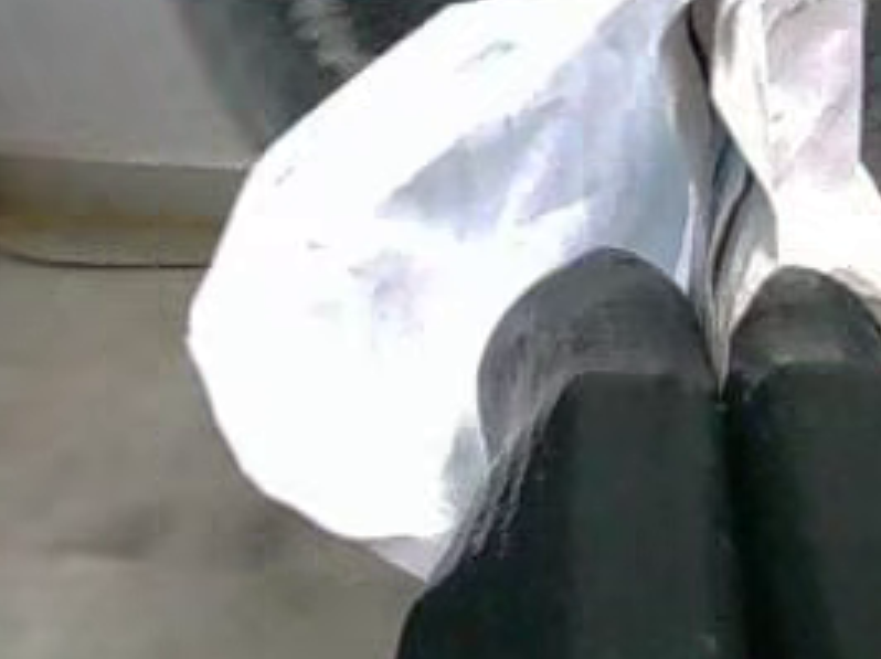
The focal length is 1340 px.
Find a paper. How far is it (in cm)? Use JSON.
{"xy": [548, 190], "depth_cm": 11.7}
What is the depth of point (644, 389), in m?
0.07
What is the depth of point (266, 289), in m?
0.12
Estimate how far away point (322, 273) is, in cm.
11.8
